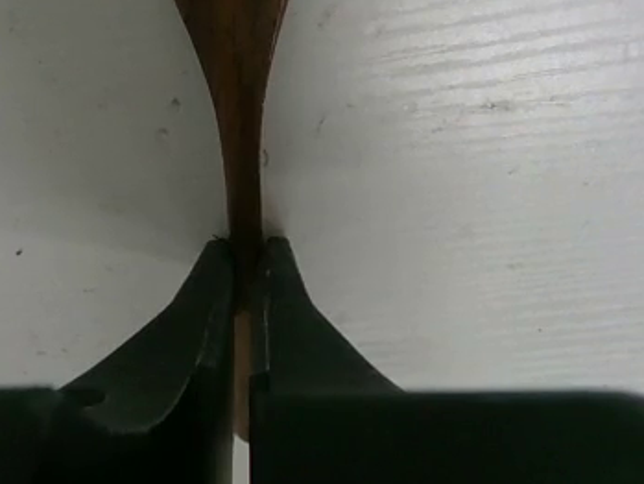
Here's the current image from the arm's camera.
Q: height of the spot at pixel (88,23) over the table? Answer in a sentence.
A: Relative to the table, the height of the spot at pixel (88,23) is 0.0 centimeters.
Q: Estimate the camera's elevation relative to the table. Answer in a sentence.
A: The lens's height over the table is 11.6 centimeters.
